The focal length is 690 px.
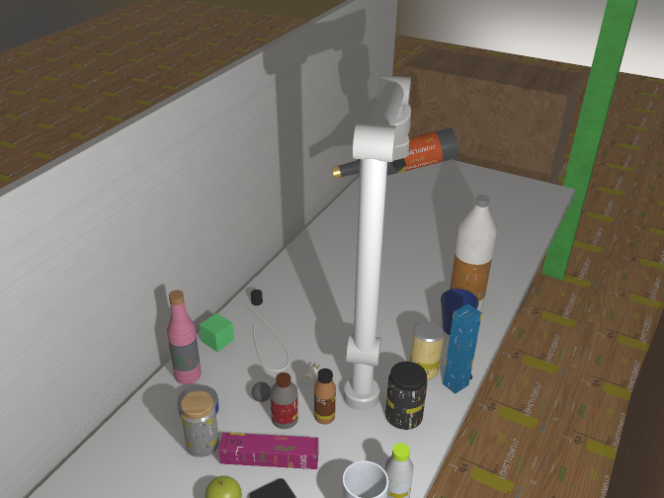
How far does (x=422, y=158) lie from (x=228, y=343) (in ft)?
2.079

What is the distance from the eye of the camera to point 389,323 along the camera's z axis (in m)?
1.686

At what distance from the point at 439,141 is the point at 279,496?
34.35 inches

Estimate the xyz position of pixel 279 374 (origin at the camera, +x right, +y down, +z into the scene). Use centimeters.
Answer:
(-10.6, 25.2, 137.1)

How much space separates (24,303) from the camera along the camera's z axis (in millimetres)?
1147

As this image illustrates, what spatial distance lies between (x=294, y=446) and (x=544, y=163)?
1.605 metres

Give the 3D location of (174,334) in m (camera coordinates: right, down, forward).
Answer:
(-0.330, 0.179, 1.427)

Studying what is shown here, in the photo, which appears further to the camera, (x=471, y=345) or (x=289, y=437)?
(x=471, y=345)

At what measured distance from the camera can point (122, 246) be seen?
4.372ft

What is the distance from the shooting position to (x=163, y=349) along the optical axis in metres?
1.566

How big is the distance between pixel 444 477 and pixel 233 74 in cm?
145.7

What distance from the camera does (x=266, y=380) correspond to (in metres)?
1.521

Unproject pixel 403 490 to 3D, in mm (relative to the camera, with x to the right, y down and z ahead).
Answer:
(126, 427, 1218)

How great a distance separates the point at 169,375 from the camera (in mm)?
1527

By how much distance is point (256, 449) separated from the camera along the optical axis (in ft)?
4.322

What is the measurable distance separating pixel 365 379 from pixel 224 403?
0.307 meters

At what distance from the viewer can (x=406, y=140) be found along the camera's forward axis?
60.23 inches

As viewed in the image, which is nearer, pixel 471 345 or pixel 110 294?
pixel 110 294

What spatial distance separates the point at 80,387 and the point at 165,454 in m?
0.213

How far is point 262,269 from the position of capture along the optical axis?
1893 mm
